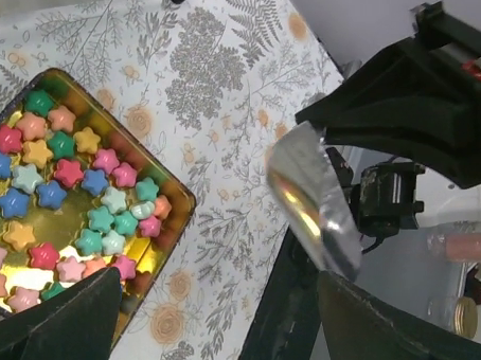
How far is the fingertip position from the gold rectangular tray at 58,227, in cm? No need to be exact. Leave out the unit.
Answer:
24
